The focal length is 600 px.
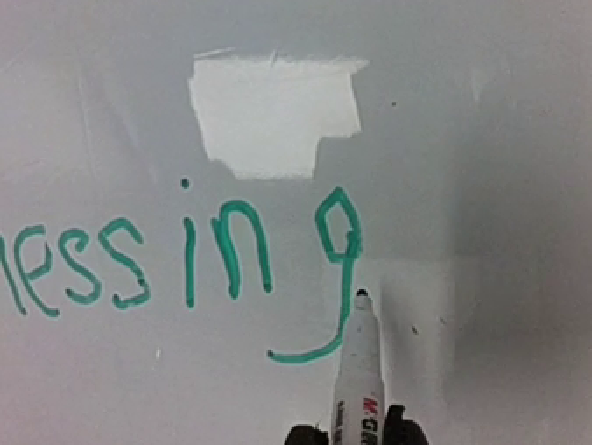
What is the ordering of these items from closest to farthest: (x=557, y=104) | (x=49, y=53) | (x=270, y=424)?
(x=557, y=104)
(x=49, y=53)
(x=270, y=424)

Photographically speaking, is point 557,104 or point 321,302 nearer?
point 557,104

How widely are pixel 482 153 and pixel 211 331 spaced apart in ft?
0.333

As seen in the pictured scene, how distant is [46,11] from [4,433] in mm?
172

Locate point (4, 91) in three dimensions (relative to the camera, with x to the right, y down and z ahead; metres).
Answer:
(-0.098, -0.041, 0.182)

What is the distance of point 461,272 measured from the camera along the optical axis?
0.565ft

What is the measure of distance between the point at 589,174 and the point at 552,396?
0.074 meters

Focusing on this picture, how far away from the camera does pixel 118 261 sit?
0.631 ft

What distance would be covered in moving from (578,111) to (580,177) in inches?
0.76

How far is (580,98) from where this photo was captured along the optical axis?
5.95 inches

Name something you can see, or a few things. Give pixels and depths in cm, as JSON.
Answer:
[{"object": "whiteboard", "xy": [505, 41], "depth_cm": 15.0}, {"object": "marker", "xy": [359, 400], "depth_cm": 10.5}]

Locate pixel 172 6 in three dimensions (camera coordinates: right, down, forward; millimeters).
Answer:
(-36, -61, 163)

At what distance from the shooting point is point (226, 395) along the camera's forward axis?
20.0 cm

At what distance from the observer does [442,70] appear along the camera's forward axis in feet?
0.512

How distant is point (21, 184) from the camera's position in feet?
0.626

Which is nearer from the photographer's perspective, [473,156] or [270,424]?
[473,156]

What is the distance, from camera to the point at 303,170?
0.172 meters

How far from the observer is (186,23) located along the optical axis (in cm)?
16.4
